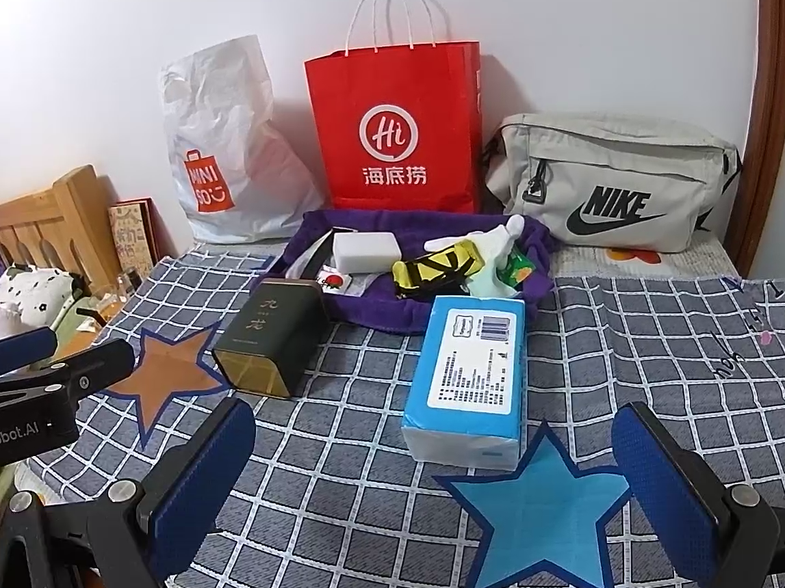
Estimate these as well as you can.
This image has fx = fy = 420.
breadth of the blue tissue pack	8.9 centimeters
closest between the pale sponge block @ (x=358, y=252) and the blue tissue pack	The blue tissue pack
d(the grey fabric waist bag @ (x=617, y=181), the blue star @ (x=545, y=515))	43.0 centimeters
